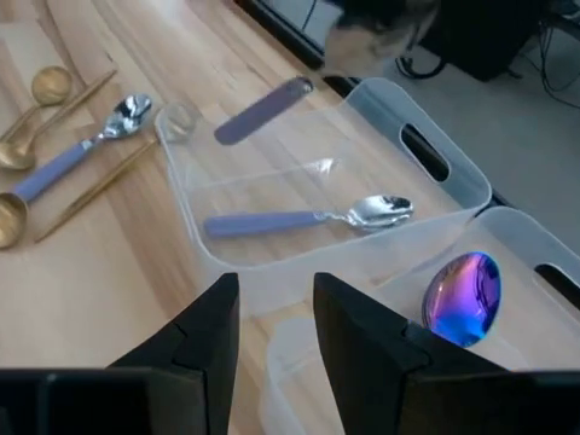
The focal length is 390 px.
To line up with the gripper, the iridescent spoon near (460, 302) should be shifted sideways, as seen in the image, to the left.
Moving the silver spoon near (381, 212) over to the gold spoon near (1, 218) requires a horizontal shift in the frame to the left.
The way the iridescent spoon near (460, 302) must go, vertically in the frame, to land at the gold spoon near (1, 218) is up.
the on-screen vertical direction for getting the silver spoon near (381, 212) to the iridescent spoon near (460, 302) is down
